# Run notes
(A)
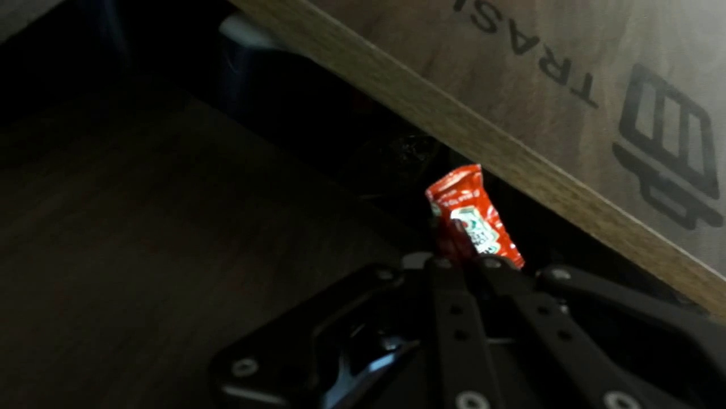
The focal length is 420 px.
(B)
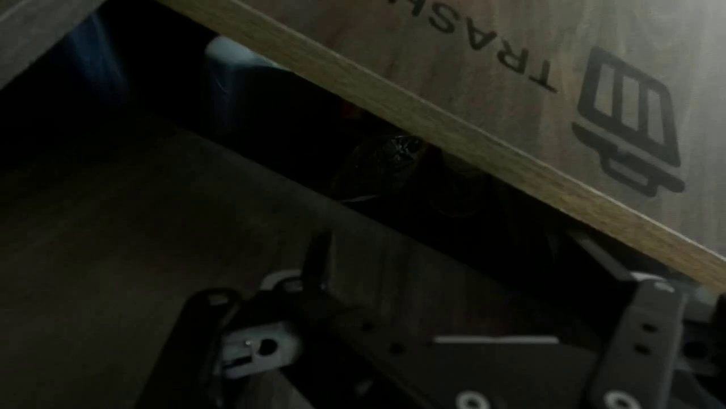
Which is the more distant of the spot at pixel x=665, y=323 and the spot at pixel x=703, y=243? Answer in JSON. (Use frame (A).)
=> {"answer": "spot at pixel x=703, y=243"}
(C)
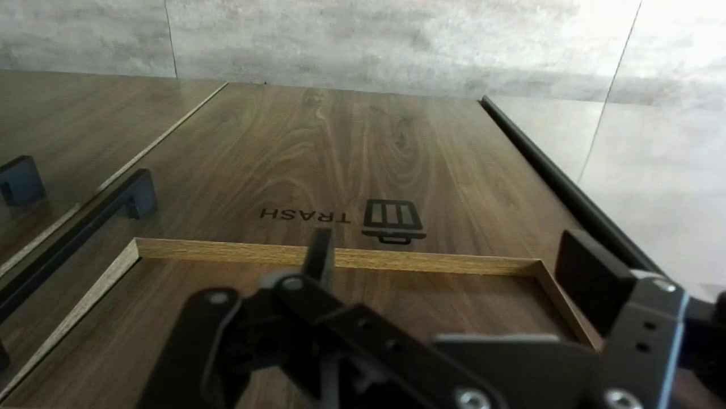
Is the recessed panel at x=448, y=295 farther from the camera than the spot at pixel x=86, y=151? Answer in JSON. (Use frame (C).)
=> {"answer": false}
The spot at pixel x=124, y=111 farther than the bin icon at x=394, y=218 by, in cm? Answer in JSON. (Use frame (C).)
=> {"answer_cm": 20.4}
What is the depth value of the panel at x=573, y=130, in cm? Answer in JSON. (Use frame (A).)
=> {"answer_cm": 16.0}
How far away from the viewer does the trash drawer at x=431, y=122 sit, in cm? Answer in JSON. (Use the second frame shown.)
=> {"answer_cm": 16.2}
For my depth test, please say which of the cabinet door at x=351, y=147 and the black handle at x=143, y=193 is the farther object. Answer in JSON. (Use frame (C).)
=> {"answer": "cabinet door"}
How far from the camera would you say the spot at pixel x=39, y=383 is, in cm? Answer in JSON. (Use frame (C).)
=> {"answer_cm": 22.7}
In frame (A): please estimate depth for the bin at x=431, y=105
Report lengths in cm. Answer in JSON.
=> {"answer_cm": 14.7}
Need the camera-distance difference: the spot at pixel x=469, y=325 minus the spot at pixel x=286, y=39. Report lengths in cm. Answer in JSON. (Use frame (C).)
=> {"answer_cm": -50.9}
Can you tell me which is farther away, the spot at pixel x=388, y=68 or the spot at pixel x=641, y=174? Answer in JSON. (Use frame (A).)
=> {"answer": "spot at pixel x=641, y=174"}
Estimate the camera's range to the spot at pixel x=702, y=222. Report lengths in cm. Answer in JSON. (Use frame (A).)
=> {"answer_cm": 16.8}
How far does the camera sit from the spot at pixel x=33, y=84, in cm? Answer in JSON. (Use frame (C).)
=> {"answer_cm": 67.4}
